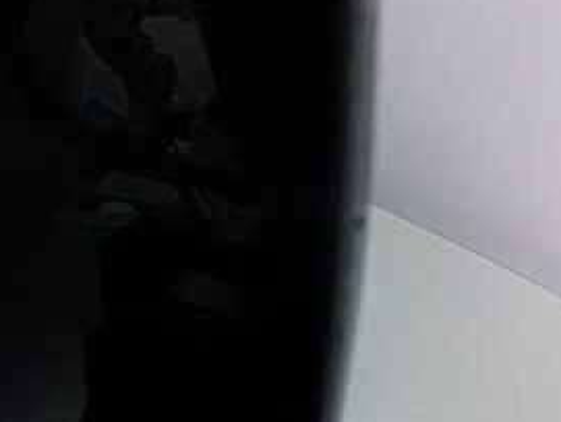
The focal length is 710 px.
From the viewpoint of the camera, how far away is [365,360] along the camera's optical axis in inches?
17.35

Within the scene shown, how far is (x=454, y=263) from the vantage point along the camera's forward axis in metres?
0.56

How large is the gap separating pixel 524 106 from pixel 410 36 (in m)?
0.11

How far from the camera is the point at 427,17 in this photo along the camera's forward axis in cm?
55.0

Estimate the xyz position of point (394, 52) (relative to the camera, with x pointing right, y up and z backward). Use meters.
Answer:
(0.096, 0.130, -0.576)

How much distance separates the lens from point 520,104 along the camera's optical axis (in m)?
0.54

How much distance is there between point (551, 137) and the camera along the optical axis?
0.54 metres

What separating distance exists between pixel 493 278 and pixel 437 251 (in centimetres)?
5.0

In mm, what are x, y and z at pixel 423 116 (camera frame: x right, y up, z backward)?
(120, 79, -587)

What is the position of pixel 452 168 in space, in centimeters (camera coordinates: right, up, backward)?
(14.5, 3.7, -59.3)

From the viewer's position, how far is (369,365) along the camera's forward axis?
0.44m

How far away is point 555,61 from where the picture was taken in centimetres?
51.5

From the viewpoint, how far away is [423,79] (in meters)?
0.57

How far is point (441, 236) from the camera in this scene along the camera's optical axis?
0.59m
